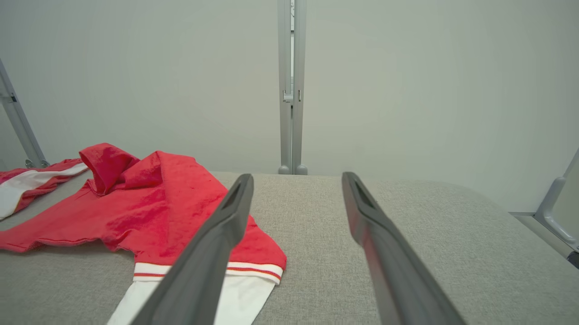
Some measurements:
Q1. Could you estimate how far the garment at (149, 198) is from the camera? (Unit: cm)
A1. 33.2 cm.

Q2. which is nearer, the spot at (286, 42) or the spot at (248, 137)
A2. The spot at (286, 42).

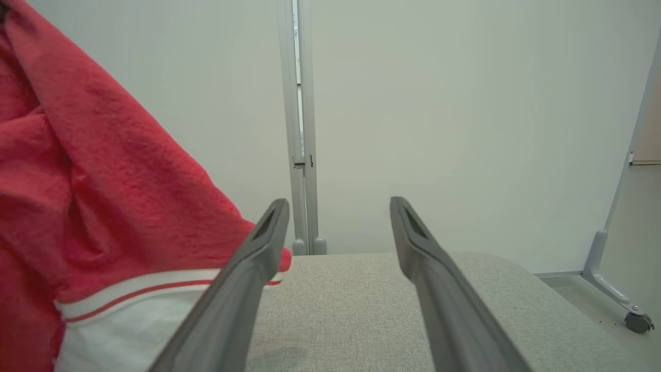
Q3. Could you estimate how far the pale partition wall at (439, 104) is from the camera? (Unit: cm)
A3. 70.5 cm.

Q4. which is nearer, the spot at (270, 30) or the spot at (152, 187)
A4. The spot at (152, 187).

